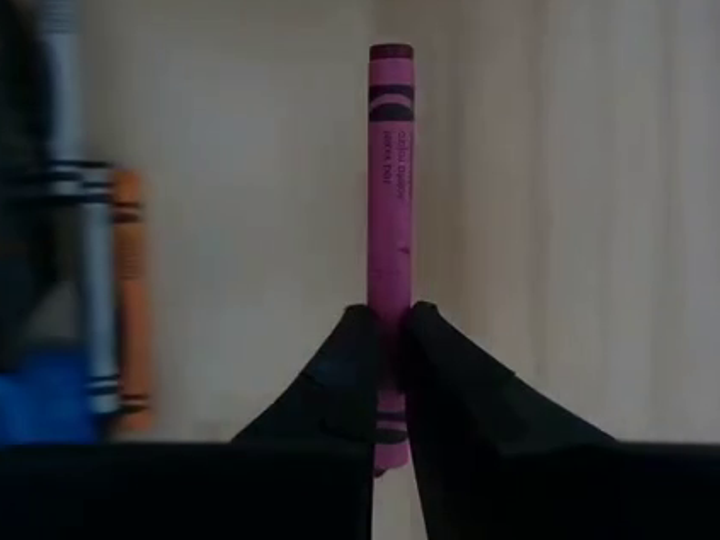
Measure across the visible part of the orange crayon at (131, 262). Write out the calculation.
True size ≈ 8.0 cm
Edges: (129, 172), (136, 429)
Size in pixels = √((136 - 129)² + (429 - 172)²) = 257 px
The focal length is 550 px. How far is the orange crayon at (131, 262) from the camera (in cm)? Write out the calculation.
Depth = focal length · true size / size in pixels = 550 · 8.0 / 257 = 17.1 cm
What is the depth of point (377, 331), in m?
0.09
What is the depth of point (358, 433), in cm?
6.1
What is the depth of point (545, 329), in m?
0.18
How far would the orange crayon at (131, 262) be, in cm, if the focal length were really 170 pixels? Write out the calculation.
Depth = focal length · true size / size in pixels = 170 · 8.0 / 257 = 5.3 cm
